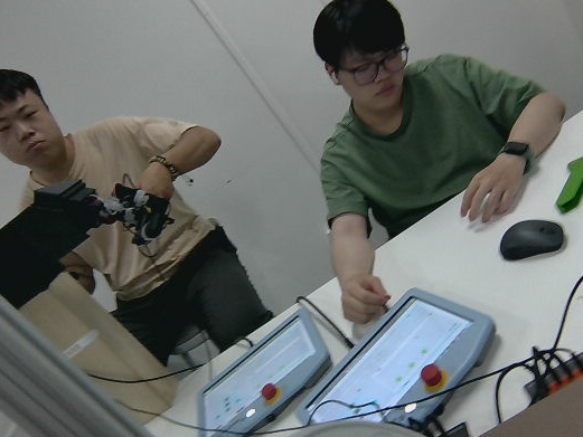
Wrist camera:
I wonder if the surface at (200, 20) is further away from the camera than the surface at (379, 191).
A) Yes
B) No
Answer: A
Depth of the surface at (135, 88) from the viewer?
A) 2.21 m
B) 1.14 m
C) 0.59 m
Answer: A
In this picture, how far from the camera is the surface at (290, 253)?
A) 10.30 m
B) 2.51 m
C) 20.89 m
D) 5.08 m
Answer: B
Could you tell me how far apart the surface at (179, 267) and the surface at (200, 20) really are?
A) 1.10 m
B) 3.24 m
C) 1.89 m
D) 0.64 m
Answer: A
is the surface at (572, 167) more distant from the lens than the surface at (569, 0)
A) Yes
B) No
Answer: B
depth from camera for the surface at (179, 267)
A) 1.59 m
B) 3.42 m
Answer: A
